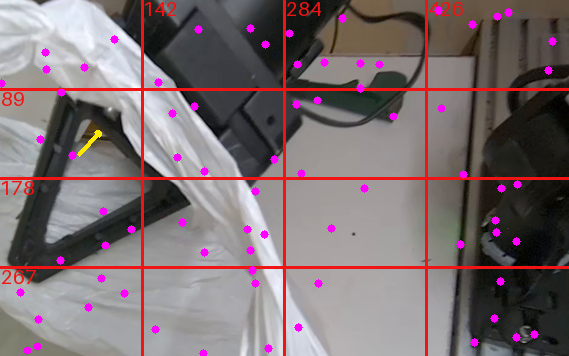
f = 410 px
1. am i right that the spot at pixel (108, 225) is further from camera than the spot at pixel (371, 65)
no
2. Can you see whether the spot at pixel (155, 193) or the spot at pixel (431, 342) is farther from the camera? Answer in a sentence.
Looking at the spot at pixel (155, 193) and the spot at pixel (431, 342), the one further back is the spot at pixel (431, 342).
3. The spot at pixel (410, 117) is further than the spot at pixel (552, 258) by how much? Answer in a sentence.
Subtracting the depth of the spot at pixel (552, 258) from that of the spot at pixel (410, 117) gives 0.168 meters.
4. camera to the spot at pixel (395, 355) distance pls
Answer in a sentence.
The spot at pixel (395, 355) appears at a camera distance of 0.395 meters.
